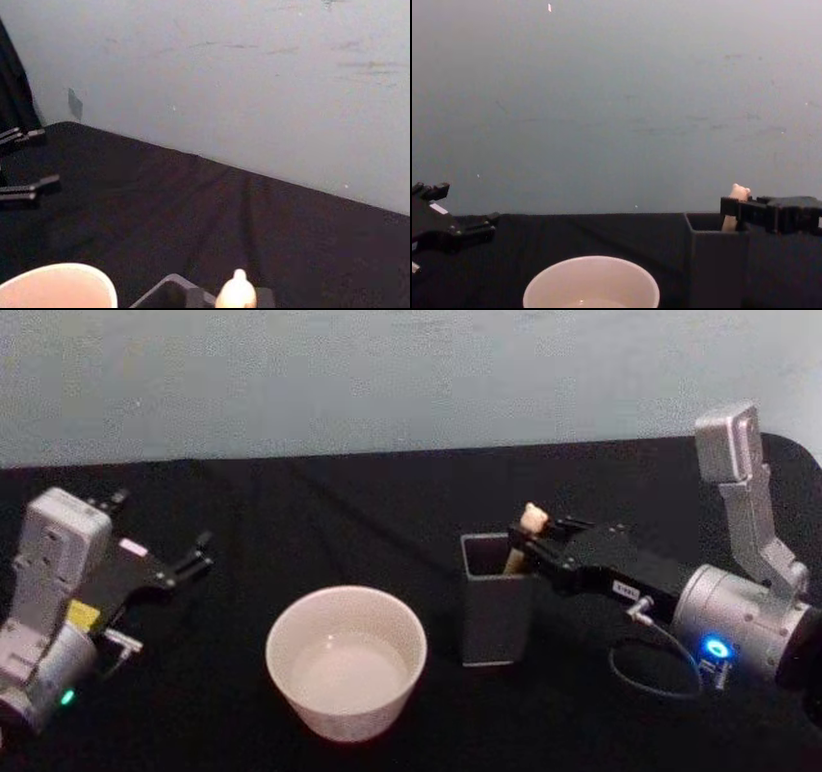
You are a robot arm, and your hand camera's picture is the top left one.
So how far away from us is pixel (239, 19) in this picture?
17.8 inches
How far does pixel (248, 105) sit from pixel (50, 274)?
12.2 inches
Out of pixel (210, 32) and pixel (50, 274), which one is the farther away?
Pixel (210, 32)
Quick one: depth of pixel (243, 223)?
17.2 inches
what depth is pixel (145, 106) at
26.1 inches
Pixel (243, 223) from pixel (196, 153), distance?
8.3 inches
